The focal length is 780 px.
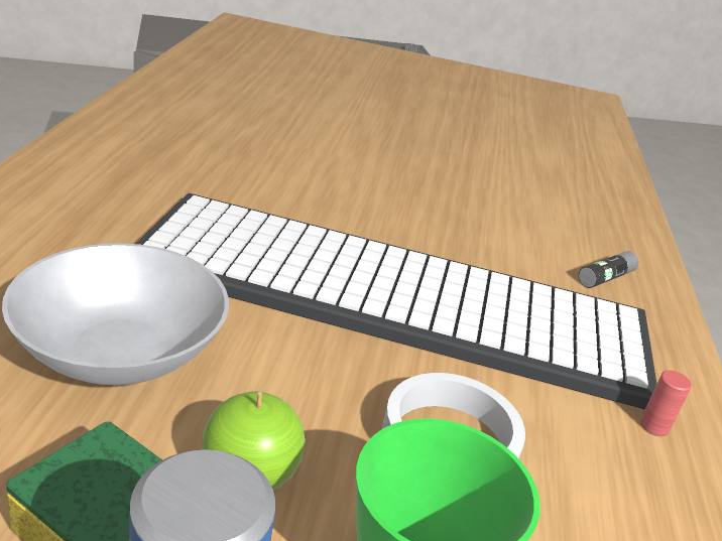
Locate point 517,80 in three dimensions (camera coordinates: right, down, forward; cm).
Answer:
(25.8, -31.4, 128.8)

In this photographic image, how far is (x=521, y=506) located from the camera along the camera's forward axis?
1.297ft

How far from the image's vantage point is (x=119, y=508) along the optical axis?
1.306 feet

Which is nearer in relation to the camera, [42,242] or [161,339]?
[161,339]

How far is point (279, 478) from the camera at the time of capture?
445 mm

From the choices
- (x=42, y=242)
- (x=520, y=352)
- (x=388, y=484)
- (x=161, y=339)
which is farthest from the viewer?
(x=42, y=242)

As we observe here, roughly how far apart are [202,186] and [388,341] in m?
0.28

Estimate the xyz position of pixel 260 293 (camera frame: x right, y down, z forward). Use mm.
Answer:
(-79, 18, 622)

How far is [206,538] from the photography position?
0.27m

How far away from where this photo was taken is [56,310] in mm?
559

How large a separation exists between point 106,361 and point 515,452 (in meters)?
0.28

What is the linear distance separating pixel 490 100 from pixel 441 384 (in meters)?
0.72

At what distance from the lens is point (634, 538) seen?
484 millimetres

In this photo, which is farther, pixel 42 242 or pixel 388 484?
pixel 42 242

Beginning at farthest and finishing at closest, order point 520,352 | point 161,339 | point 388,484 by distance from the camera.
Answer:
point 520,352
point 161,339
point 388,484

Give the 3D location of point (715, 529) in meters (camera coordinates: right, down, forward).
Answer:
(0.227, 0.166, 0.502)

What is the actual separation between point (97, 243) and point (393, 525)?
1.221 feet

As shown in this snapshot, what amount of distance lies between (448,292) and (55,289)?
0.31 m

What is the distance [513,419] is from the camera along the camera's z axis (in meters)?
0.52

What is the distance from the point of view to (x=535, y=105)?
1.19 meters

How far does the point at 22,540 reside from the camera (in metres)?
0.41

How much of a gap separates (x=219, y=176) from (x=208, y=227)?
0.14 meters
